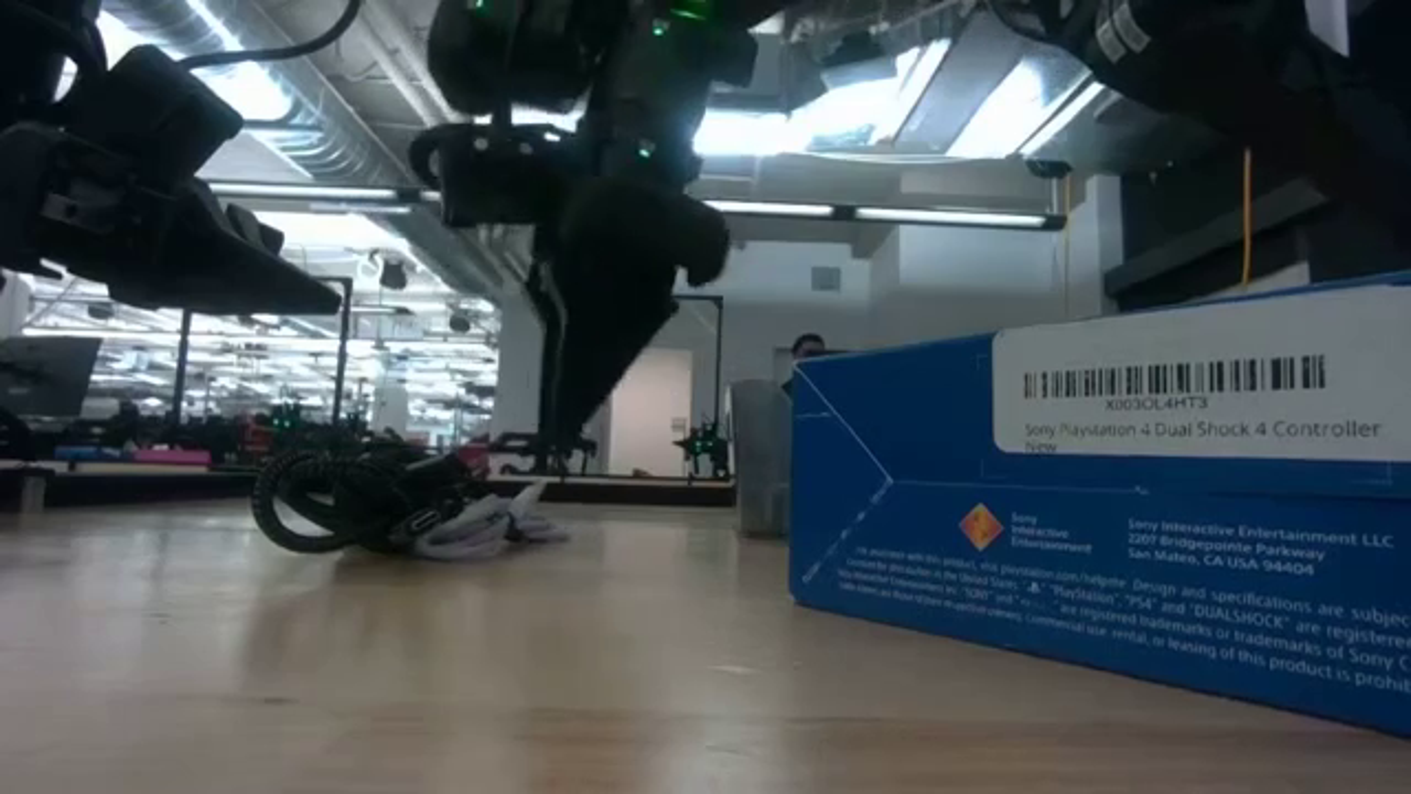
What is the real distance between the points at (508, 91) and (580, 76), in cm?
3.7
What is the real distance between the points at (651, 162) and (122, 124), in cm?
24.1
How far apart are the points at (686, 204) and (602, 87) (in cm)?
10.9
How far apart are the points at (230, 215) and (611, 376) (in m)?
0.22
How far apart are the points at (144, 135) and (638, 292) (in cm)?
24.6
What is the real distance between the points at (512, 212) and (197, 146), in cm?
17.5
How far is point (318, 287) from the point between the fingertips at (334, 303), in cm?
1.1
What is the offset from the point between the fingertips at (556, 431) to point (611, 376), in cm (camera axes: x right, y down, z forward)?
2.9, -2.6, -2.0
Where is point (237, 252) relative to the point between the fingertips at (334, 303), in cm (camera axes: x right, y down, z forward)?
-3.5, -2.1, -2.2
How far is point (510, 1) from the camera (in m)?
0.34
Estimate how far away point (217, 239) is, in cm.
33.9
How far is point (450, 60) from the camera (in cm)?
34.6
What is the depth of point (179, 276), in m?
0.34
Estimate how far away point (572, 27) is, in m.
0.35
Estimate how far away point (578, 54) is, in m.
0.35
